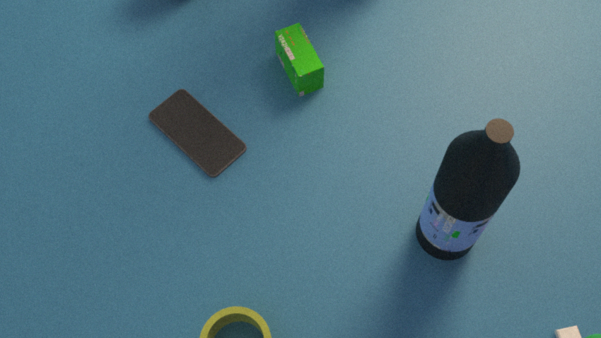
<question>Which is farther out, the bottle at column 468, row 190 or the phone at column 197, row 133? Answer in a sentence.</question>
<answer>The phone is deeper.</answer>
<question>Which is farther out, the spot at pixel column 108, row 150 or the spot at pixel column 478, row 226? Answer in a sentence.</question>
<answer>The spot at pixel column 108, row 150 is deeper.</answer>
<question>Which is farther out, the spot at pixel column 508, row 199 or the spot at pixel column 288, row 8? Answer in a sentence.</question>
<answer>The spot at pixel column 288, row 8 is deeper.</answer>
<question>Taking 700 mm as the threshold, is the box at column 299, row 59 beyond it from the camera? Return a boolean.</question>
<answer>true</answer>
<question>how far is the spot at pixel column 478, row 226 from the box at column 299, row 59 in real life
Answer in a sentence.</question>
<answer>I get 391 mm.</answer>
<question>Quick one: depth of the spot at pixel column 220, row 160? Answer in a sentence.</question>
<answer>It's roughly 1036 mm from the lens.</answer>
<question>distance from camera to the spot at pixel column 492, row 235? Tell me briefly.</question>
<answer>Looks like 988 mm.</answer>
